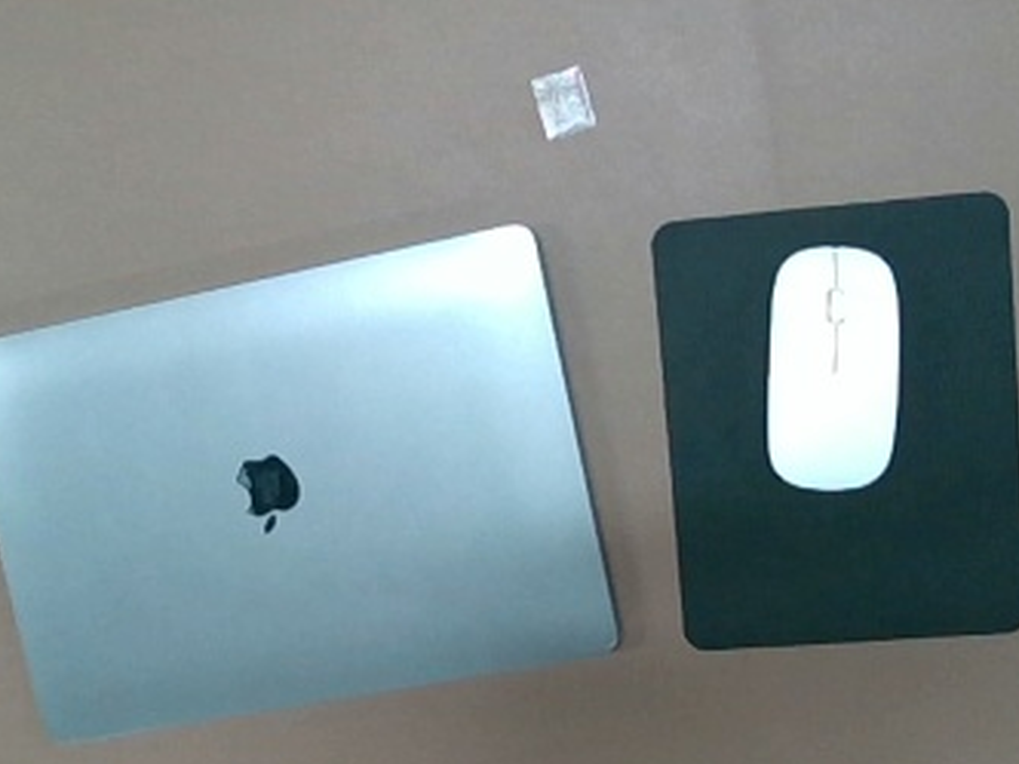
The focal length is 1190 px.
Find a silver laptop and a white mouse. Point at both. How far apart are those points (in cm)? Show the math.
Silver laptop: pixel (290, 489), depth ≈ 58.1 cm
White mouse: pixel (836, 296), depth ≈ 55.1 cm
Difference in the image plane ≈ 27.5 cm
Depth difference = 58.1 − 55.1 = 3.0 cm
Straight-line distance = √(difference in the image plane² + depth difference²) = √(27.5² + 3.0²) = 27.7 cm
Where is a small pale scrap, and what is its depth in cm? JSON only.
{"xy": [563, 90], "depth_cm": 56.0}
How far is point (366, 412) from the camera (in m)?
0.573
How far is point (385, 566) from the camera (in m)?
0.580
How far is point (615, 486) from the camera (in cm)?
57.6
